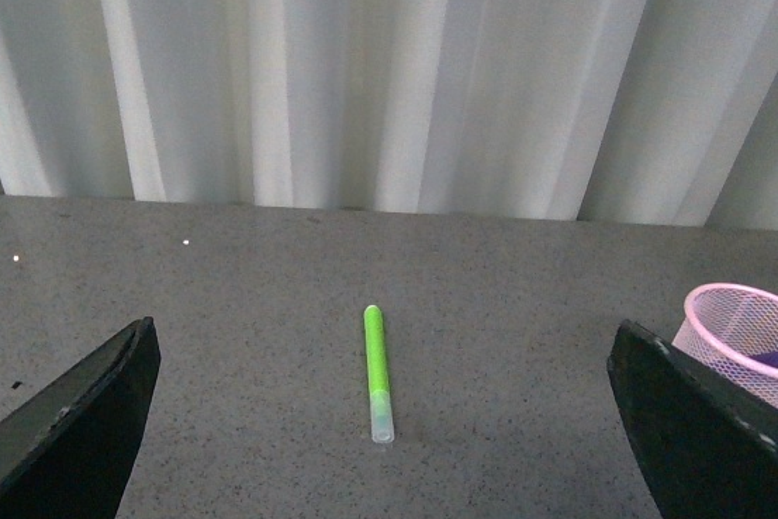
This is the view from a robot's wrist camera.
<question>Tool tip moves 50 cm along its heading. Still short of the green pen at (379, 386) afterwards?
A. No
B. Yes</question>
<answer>A</answer>
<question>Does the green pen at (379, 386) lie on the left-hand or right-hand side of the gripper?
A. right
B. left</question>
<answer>A</answer>
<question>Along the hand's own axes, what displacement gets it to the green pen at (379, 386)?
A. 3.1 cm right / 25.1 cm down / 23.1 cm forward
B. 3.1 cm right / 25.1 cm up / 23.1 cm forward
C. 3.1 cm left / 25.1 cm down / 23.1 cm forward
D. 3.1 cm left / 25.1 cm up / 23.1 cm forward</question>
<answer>A</answer>
